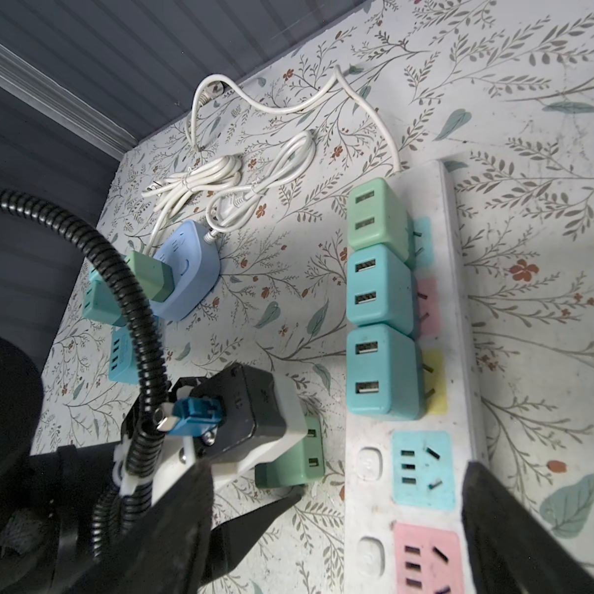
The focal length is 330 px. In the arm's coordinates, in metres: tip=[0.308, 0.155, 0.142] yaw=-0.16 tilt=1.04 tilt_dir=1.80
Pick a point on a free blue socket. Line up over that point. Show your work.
Free blue socket: pixel (422, 471)
Spot straight below the gripper: (441, 470)
Offset right in the image ≈ -0.010 m
Offset up in the image ≈ -0.001 m
Image right, in the arm's axes = (cos(yaw), sin(yaw)) = (cos(-0.16), sin(-0.16)) = (0.987, -0.159)
Image up, in the arm's axes = (-sin(yaw), cos(yaw)) = (0.159, 0.987)
Move = offset right × image right + offset up × image up = -0.010 × (0.987, -0.159) + (-0.001) × (0.159, 0.987) = (-0.010, 0.001) m
Goal = tip + move = (0.308, 0.155) + (-0.010, 0.001) = (0.298, 0.156) m
Distance to move = √((-0.010)² + 0.001²) = 0.010 m
Lined up before the move (within 0.02 m)? 0.010 < 0.02, so yes
